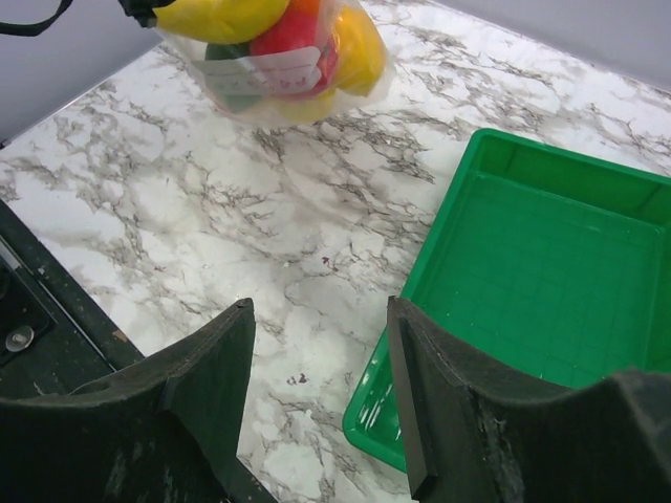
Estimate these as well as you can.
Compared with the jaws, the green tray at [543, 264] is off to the right.
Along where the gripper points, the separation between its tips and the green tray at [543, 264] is 8 inches.
